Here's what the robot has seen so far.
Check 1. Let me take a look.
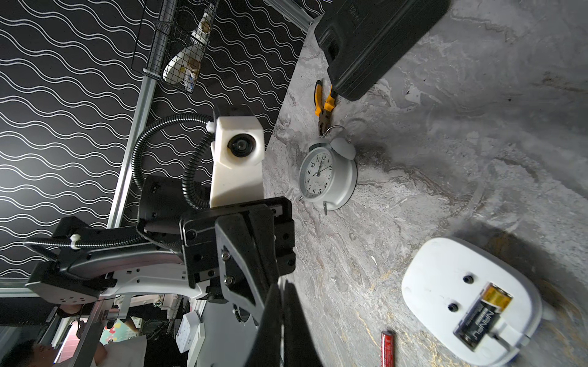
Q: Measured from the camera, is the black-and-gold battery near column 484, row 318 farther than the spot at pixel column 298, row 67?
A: No
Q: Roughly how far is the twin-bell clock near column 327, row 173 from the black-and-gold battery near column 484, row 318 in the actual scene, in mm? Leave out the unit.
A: 250
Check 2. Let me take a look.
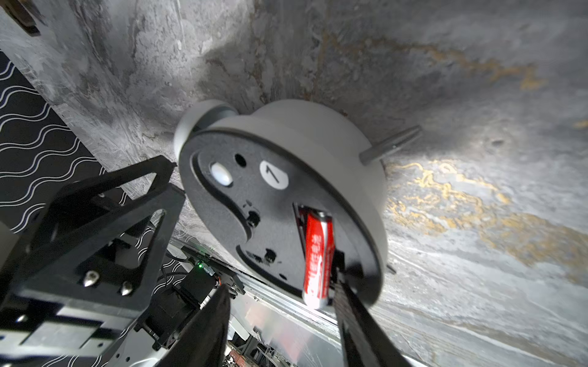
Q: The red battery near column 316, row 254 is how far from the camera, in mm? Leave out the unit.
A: 94
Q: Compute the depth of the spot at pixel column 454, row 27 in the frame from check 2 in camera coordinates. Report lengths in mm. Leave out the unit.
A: 68
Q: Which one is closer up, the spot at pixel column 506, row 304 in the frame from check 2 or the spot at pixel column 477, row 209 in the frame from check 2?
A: spot at pixel column 477, row 209 in the frame from check 2
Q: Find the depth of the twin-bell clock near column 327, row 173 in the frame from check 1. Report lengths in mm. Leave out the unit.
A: 374
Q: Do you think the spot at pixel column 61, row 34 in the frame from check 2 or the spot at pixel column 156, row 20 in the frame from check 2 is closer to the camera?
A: spot at pixel column 156, row 20 in the frame from check 2
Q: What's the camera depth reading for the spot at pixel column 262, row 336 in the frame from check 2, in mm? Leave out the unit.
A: 715
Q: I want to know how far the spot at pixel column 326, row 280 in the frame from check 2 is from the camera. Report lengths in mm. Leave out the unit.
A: 99
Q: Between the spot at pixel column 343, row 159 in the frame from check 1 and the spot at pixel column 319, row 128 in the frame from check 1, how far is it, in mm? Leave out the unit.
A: 139
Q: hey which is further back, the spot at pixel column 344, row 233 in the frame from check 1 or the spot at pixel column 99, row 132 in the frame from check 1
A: spot at pixel column 99, row 132 in the frame from check 1
